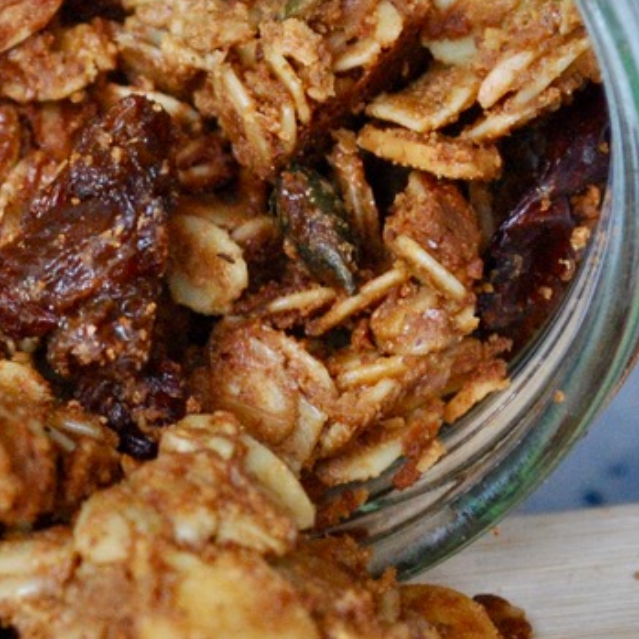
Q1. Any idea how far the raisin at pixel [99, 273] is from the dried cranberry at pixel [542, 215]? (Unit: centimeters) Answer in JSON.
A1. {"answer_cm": 4}

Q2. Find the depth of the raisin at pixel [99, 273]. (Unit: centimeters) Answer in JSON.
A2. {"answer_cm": 25}

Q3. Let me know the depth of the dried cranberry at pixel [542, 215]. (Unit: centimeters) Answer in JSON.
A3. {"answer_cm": 26}

